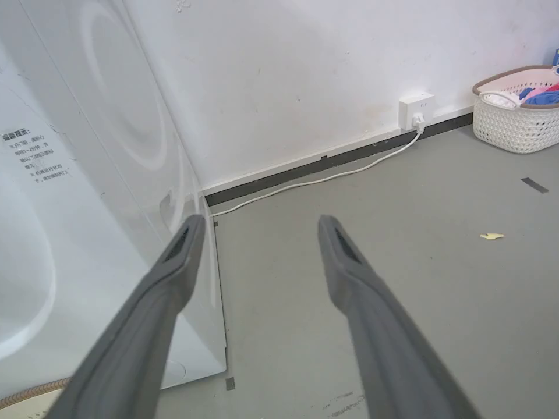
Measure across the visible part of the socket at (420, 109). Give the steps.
True span ≈ 11.1 cm
Opposite edges: (399, 115), (436, 106)
Apparent span = sqrt((436 - 399)^2 + (115 - 106)^2) = 38 px
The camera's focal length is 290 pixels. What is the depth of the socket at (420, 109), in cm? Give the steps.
Distance from the camera = focal length * true span / apparent span = 290 * 11.1 / 38 = 84.7 cm
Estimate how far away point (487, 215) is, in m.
0.645
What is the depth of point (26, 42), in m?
0.210
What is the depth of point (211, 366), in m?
0.479
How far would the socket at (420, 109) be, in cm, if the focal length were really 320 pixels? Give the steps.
Distance from the camera = focal length * true span / apparent span = 320 * 11.1 / 38 = 93.5 cm
